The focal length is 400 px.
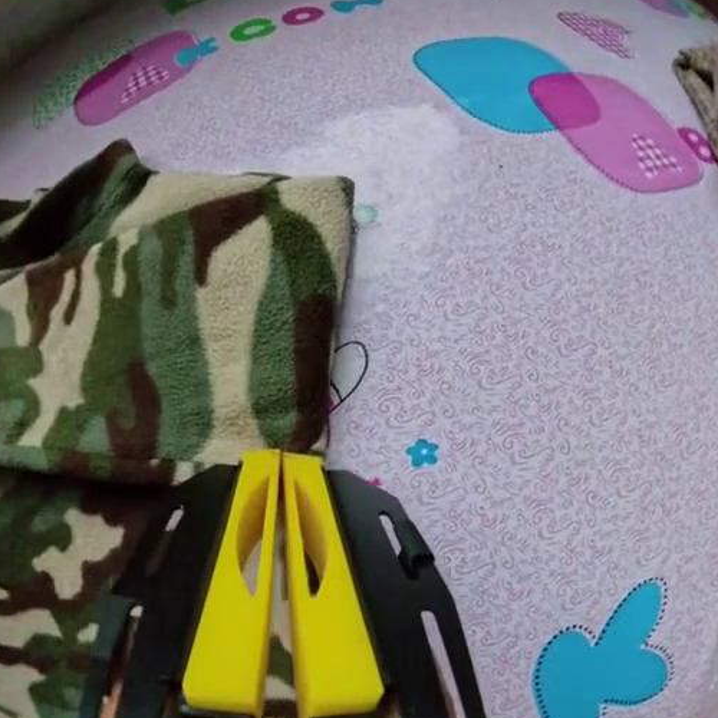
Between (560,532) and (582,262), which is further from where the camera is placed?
(582,262)

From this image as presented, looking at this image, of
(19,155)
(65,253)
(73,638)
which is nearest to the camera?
(73,638)

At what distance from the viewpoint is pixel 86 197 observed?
21.6 centimetres

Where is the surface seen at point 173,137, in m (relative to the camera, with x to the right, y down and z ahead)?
(-0.126, -0.170, 0.257)

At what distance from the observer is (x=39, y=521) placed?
16.9cm

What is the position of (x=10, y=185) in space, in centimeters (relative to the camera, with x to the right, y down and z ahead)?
(-30.6, -18.3, 27.0)

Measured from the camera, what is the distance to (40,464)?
15.7cm

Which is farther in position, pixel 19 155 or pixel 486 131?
pixel 19 155

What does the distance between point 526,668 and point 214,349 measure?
0.695ft

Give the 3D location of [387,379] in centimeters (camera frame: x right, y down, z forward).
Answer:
(1.3, 1.0, 19.2)

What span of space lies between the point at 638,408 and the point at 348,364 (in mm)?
153

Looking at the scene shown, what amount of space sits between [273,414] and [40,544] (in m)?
0.17

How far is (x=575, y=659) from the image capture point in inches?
5.76

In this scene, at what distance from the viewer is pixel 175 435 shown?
0.16 meters

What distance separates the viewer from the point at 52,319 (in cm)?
19.4

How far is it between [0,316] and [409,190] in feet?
0.89

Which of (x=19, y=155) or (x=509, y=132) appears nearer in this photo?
(x=509, y=132)

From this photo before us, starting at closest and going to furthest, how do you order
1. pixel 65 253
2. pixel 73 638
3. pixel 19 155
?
pixel 73 638 < pixel 65 253 < pixel 19 155

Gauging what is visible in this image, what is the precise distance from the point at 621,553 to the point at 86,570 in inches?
11.05

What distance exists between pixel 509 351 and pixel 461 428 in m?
0.05

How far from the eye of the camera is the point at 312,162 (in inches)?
9.31

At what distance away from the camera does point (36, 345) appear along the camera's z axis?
0.627 ft

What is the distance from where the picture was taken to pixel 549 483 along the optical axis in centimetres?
17.5
